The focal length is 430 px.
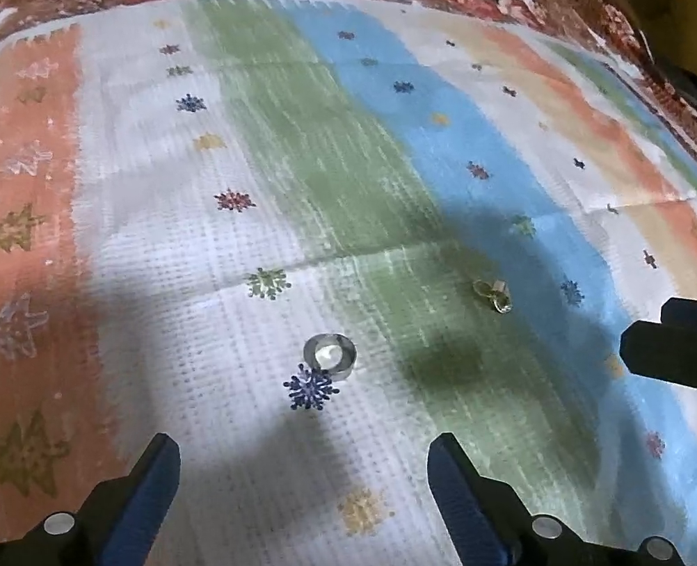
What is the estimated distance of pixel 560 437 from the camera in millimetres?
200

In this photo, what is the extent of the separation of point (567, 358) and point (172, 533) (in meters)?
0.23

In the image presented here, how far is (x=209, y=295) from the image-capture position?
0.20m

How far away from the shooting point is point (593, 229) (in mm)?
318

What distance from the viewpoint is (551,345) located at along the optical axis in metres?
0.23

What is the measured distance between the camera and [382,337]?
0.685 feet

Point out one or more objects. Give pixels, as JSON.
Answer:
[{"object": "silver ring", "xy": [329, 352]}]

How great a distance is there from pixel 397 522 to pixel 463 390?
0.07 meters

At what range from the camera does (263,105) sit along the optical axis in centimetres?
30.3

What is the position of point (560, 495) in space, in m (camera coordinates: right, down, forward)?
(0.112, 0.104, 0.180)

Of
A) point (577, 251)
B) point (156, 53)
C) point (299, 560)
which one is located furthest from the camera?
point (156, 53)

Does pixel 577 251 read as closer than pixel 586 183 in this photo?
Yes

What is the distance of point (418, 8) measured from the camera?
556 mm

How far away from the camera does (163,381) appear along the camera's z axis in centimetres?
16.9

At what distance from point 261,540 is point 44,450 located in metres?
0.10

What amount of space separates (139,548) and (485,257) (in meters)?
0.24

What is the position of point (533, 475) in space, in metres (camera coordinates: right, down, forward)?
(0.096, 0.093, 0.184)

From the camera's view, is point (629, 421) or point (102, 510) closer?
point (102, 510)
